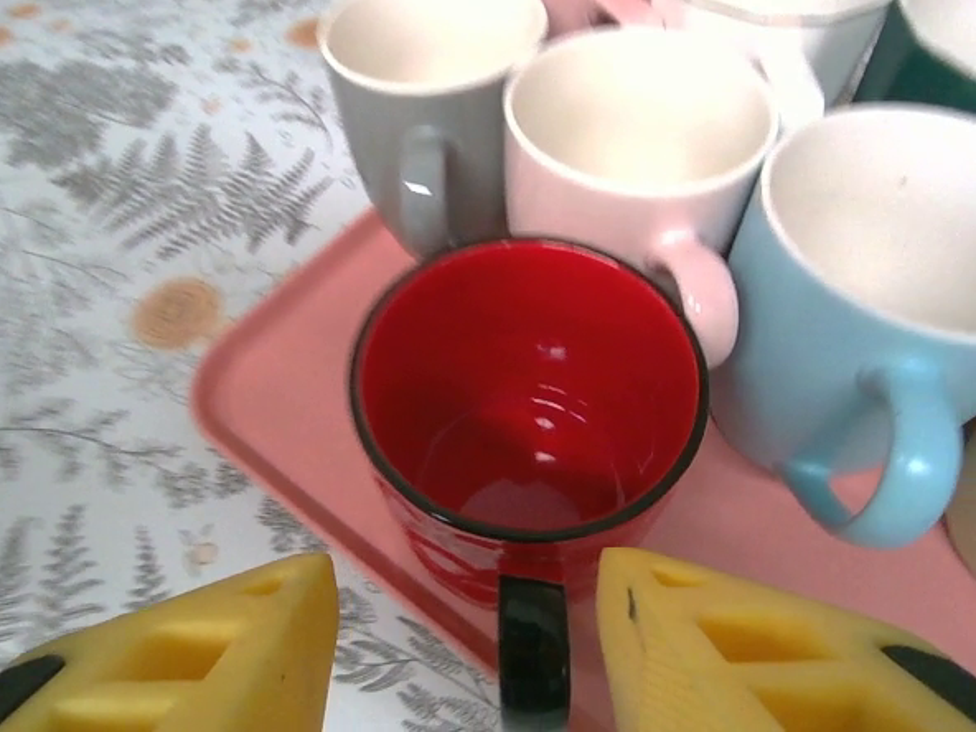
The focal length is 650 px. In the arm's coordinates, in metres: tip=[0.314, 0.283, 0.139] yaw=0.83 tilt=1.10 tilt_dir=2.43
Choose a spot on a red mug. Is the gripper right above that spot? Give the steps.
Red mug: pixel (528, 393)
Spot straight below the gripper: (482, 650)
Error right in the picture ≈ 0.018 m
Error up in the picture ≈ 0.092 m
Picture right, in the arm's axes = (cos(yaw), sin(yaw)) = (cos(0.83), sin(0.83)) = (0.675, 0.738)
Picture up, in the arm's axes = (-sin(yaw), cos(yaw)) = (-0.738, 0.675)
Move = error right × picture right + error up × picture up = 0.018 × (0.675, 0.738) + 0.092 × (-0.738, 0.675) = (-0.056, 0.075) m
Goal = tip + move = (0.314, 0.283) + (-0.056, 0.075) = (0.258, 0.358) m
Distance to move = √((-0.056)² + 0.075²) = 0.094 m
Lined up (within 0.02 m)? 0.094 ≥ 0.02, so no
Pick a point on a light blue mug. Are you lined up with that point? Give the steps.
Light blue mug: pixel (868, 269)
Spot straight below the gripper: (482, 650)
Error right in the picture ≈ 0.129 m
Error up in the picture ≈ 0.112 m
Picture right, in the arm's axes = (cos(yaw), sin(yaw)) = (cos(0.83), sin(0.83)) = (0.675, 0.738)
Picture up, in the arm's axes = (-sin(yaw), cos(yaw)) = (-0.738, 0.675)
Move = error right × picture right + error up × picture up = 0.129 × (0.675, 0.738) + 0.112 × (-0.738, 0.675) = (0.004, 0.171) m
Goal = tip + move = (0.314, 0.283) + (0.004, 0.171) = (0.318, 0.454) m
Distance to move = √(0.004² + 0.171²) = 0.171 m
Lined up (within 0.02 m)? 0.171 ≥ 0.02, so no
